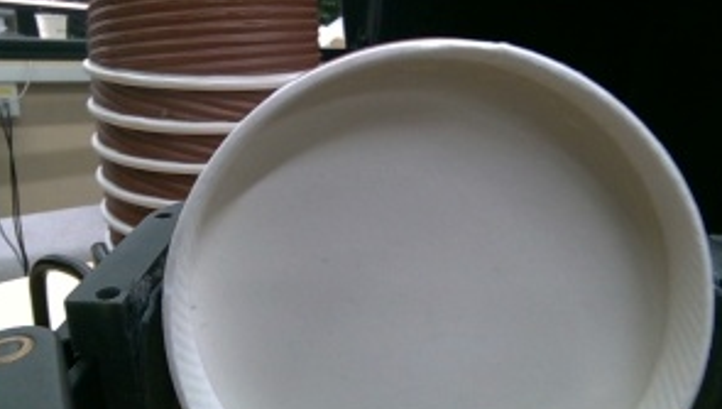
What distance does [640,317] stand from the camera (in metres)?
0.08

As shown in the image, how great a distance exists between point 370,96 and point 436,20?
1.46 metres

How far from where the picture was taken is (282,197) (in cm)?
8.5

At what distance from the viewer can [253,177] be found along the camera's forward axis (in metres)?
0.08

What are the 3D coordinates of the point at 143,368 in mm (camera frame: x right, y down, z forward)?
(-32, 24, 75)

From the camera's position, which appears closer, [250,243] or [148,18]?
[250,243]

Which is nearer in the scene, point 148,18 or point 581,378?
point 581,378

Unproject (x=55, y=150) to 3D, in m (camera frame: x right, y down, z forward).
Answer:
(-0.808, -0.143, 1.378)

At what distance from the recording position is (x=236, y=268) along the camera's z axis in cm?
8.5

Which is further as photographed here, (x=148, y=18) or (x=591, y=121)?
(x=148, y=18)

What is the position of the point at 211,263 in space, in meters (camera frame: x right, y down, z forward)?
(-0.024, 0.009, 0.084)

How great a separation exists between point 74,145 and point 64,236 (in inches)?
29.70

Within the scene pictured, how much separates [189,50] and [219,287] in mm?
105

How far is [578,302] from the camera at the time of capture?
0.08 metres

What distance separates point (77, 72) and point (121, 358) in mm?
1515

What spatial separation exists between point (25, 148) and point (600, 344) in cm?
154.1

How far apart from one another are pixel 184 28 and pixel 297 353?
0.12 meters

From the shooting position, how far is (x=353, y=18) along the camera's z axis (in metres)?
1.55

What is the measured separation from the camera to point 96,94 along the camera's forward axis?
184 mm

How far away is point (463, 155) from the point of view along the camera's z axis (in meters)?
0.08

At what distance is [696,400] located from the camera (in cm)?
8.1
